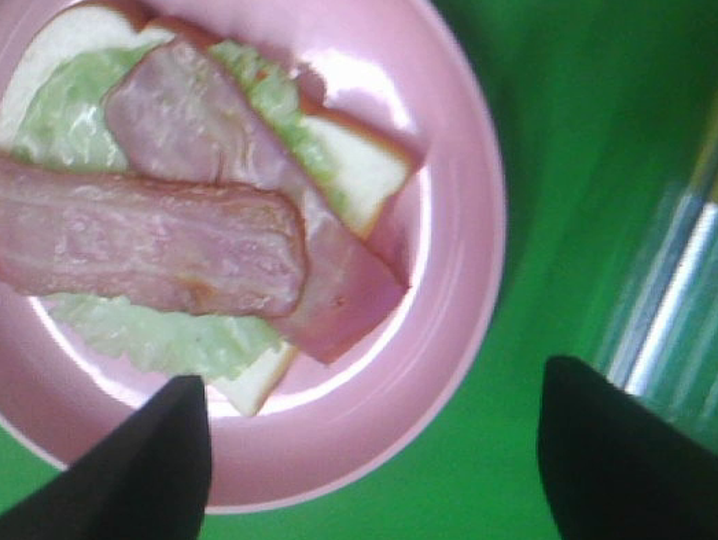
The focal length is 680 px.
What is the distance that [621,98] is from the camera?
22.6 cm

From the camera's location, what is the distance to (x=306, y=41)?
229 mm

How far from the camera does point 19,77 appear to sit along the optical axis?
0.229 metres

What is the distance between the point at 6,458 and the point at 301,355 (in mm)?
142

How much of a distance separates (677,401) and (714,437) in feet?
0.063

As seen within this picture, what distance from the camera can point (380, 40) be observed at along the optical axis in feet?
0.726

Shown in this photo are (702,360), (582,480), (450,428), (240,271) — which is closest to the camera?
(582,480)

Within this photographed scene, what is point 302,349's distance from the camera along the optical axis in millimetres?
241

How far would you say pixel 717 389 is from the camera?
0.813 feet

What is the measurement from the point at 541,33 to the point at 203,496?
179 mm

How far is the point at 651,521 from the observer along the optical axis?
8.0cm

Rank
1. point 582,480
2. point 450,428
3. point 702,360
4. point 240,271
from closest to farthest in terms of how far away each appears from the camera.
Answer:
point 582,480, point 240,271, point 702,360, point 450,428

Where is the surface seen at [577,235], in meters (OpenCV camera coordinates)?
(0.076, -0.012, 0.241)

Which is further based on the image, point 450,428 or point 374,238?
point 450,428

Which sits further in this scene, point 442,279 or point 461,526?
point 461,526

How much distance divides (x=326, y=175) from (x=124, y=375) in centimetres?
12.0

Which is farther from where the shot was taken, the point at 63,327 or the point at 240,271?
the point at 63,327

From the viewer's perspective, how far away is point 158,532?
0.313 feet

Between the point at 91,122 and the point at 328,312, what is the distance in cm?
10.0

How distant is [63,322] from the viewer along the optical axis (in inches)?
9.79

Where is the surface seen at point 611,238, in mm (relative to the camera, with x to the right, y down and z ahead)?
(88, -11, 239)

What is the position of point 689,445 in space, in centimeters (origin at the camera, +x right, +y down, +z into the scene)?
(4.2, 2.2, 9.0)

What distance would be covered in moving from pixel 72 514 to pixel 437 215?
177 mm
